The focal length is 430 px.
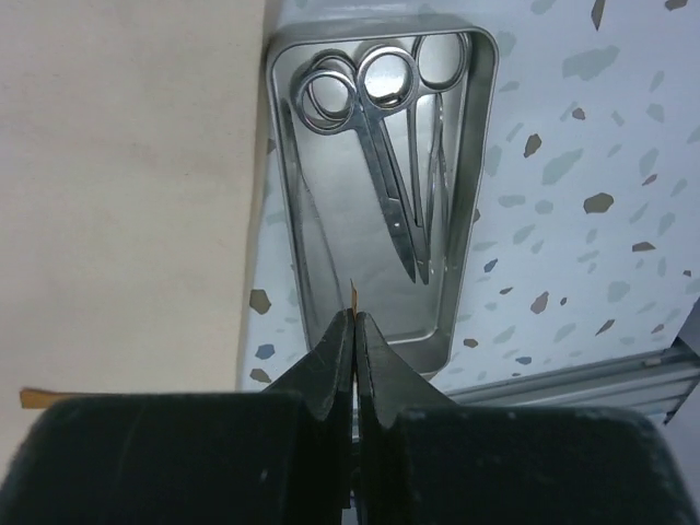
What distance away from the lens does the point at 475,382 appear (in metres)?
0.348

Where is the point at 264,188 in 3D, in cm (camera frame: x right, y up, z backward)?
(-4.6, 4.0, -21.1)

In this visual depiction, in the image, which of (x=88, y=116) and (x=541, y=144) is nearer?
(x=88, y=116)

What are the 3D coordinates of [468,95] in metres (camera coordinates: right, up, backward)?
(0.050, 0.079, -0.196)

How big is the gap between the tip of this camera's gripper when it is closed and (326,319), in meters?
0.128

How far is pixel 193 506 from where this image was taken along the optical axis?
0.095 ft

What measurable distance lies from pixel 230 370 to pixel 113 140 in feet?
0.532

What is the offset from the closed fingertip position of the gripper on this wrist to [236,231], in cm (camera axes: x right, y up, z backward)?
(-6.0, 3.7, -6.9)

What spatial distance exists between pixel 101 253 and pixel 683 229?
0.344 m

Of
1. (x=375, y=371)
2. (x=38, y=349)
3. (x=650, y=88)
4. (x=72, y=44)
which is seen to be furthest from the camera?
(x=38, y=349)

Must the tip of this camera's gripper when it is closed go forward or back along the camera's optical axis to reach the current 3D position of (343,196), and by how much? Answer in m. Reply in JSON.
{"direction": "forward", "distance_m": 0.071}

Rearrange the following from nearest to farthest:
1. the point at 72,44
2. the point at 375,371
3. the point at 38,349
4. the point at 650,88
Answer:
the point at 375,371 < the point at 72,44 < the point at 650,88 < the point at 38,349

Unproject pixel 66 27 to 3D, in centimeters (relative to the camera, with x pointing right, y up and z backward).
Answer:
(-10.7, 8.8, -15.5)

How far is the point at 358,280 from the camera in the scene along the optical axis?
25.8 centimetres

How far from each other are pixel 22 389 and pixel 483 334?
1.007 ft

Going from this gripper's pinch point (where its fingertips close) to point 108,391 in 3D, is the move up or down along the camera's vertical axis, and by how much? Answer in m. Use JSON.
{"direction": "down", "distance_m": 0.063}

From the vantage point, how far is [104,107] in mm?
173

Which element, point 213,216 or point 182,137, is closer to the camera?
point 182,137

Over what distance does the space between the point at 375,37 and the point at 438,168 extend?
0.073 m

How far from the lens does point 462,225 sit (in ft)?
0.754

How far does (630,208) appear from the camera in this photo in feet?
0.839

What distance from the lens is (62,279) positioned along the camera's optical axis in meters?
0.222

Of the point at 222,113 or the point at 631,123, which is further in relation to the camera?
the point at 631,123

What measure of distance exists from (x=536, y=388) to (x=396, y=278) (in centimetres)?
19.8

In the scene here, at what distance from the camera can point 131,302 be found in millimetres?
238

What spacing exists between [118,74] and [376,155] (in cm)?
11.2

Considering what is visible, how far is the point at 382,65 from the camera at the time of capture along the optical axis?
7.20 inches
